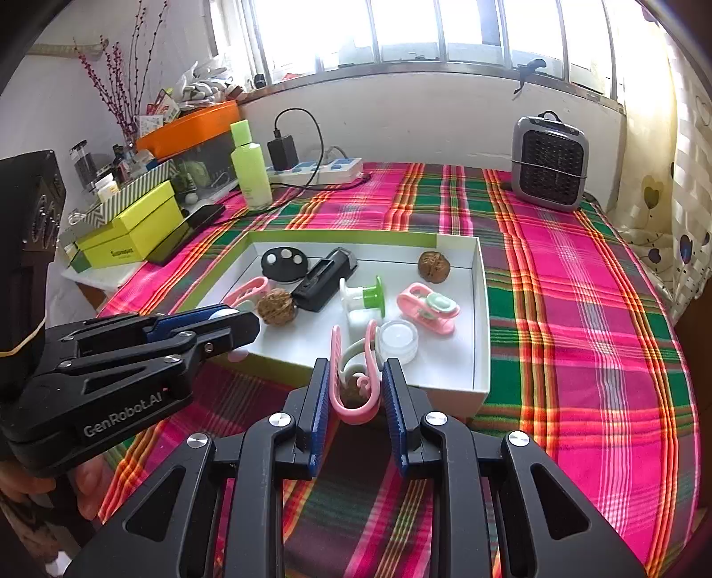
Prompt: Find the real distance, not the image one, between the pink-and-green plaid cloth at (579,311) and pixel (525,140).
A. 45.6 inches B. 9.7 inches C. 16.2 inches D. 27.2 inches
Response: B

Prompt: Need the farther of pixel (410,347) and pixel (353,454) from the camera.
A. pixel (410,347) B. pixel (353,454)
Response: A

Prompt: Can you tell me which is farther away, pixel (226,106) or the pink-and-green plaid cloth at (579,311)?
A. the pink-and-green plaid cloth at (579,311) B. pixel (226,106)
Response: B

